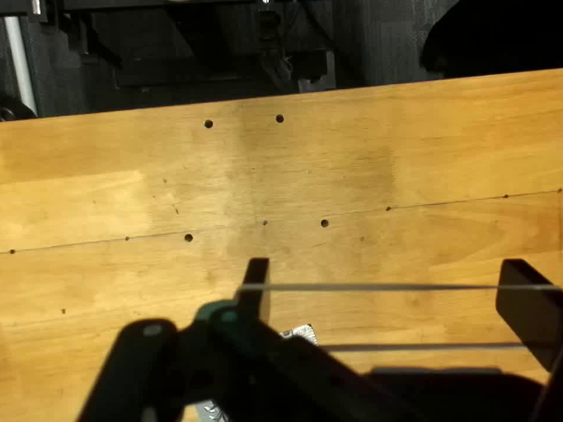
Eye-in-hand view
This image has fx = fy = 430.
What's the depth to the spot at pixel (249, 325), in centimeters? About 11.1 cm.
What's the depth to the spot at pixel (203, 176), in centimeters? About 49.2 cm.
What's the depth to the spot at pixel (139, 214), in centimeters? About 49.7 cm.
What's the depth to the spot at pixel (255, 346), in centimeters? About 9.8 cm.
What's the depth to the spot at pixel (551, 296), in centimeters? About 12.5 cm.
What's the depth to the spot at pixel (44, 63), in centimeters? About 128.0 cm.
